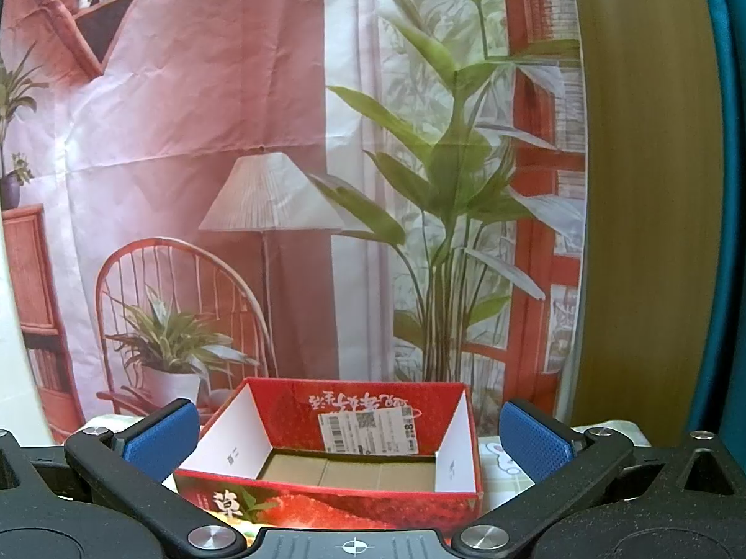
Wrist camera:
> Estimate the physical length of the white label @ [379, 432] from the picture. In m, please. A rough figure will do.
0.13
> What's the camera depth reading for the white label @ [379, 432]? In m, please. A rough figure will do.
0.62
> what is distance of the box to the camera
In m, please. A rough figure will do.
0.65
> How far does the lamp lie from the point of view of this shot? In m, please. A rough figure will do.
0.71
